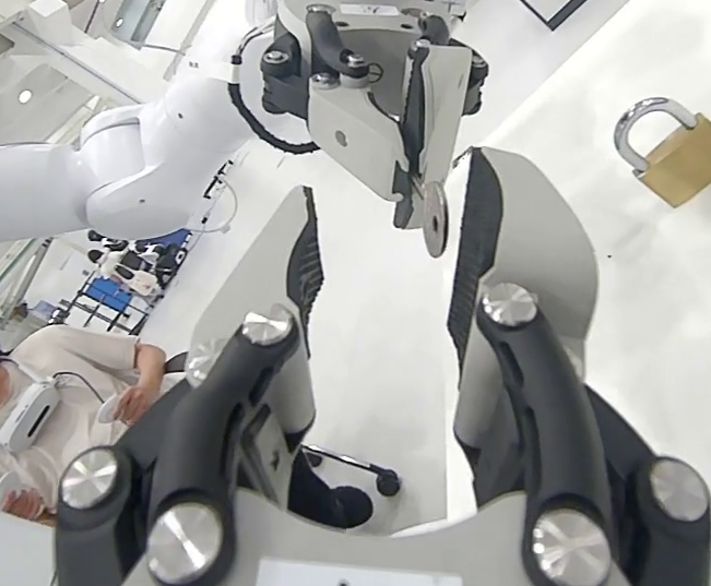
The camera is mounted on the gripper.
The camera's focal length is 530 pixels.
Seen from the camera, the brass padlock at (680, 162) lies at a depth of 26.2 centimeters.
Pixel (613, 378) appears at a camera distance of 27.7 centimeters.
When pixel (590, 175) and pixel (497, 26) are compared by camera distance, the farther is pixel (497, 26).
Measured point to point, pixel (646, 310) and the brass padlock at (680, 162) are 8.0 centimeters apart.
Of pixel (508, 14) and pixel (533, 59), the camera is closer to pixel (533, 59).
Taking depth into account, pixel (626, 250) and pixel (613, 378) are 7.6 centimeters apart.
